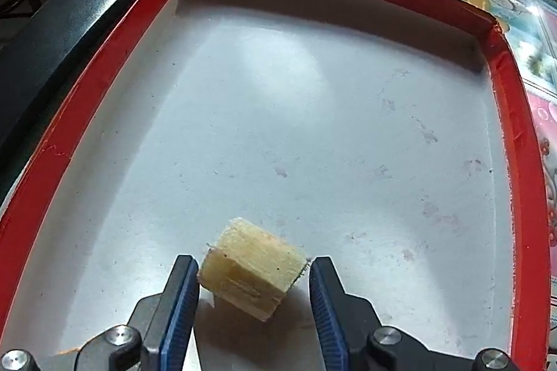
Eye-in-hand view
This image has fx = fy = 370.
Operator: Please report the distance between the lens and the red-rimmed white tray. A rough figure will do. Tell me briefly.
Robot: Close to 17 cm.
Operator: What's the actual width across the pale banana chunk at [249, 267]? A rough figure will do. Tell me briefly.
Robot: About 3 cm.
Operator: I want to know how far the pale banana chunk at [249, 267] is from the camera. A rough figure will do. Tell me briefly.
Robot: Roughly 11 cm from the viewpoint.
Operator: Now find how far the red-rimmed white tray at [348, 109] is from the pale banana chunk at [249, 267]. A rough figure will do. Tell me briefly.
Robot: 10 cm
